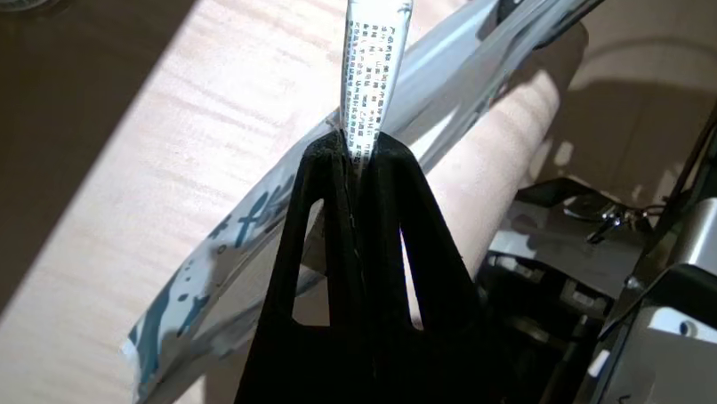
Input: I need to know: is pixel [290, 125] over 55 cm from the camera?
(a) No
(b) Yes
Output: (a) No
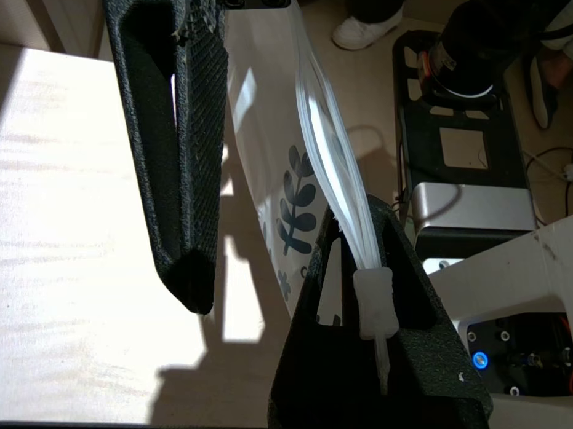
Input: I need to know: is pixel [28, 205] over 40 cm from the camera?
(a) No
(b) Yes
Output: (a) No
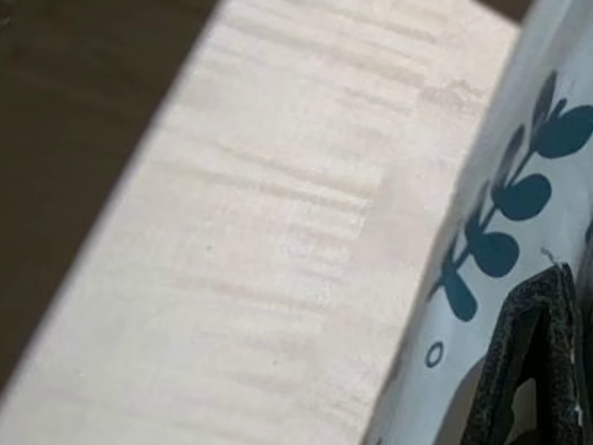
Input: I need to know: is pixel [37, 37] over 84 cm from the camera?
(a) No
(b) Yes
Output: (a) No
